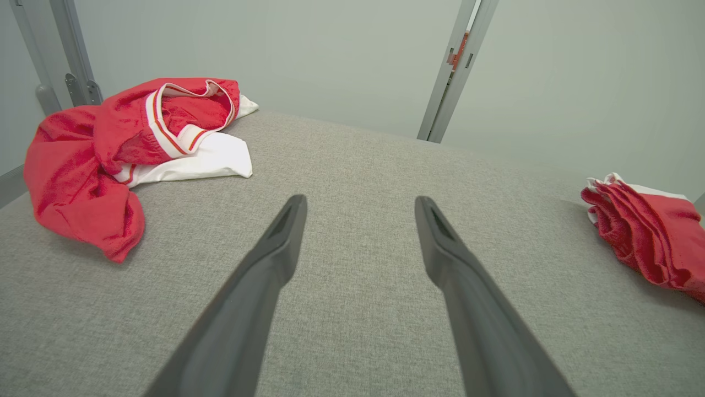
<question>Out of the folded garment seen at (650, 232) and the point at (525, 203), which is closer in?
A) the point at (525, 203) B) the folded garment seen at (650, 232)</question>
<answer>B</answer>
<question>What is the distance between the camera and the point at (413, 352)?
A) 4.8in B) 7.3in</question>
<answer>B</answer>
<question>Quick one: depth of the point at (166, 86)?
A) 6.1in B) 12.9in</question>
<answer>B</answer>
